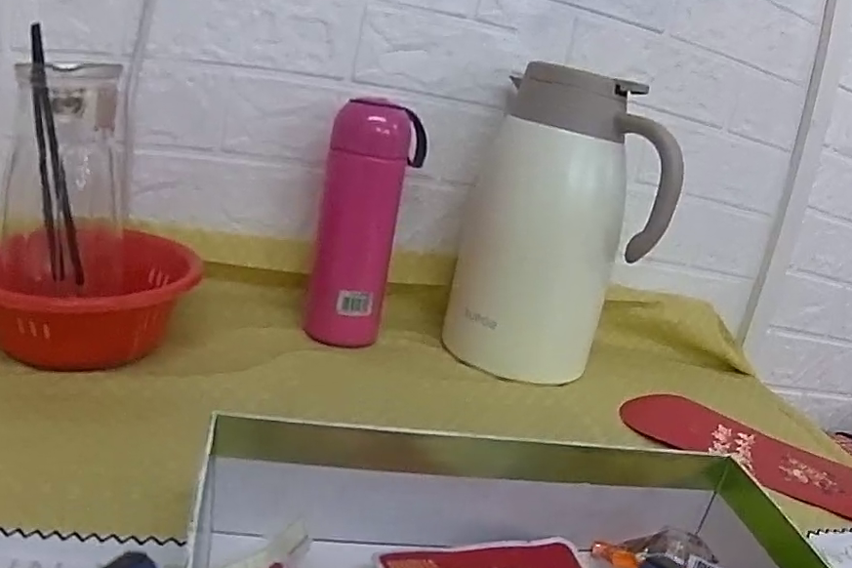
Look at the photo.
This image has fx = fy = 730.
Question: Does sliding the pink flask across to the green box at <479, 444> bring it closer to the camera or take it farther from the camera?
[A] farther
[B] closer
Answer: B

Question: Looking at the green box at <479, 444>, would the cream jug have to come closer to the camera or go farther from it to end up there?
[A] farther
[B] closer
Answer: B

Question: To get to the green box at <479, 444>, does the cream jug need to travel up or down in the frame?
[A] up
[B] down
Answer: B

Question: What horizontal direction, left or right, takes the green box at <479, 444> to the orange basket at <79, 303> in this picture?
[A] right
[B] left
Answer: B

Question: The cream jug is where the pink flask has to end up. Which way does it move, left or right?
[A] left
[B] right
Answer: B

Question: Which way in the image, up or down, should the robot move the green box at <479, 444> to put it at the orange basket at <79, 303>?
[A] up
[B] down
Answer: A

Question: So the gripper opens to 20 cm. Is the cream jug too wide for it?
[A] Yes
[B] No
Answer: B

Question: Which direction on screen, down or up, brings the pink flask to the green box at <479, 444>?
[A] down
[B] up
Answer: A

